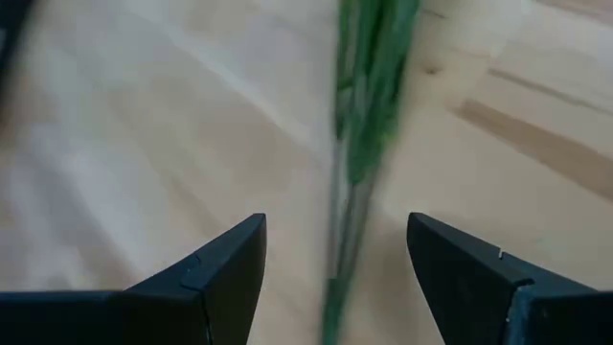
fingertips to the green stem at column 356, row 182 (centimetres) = 3
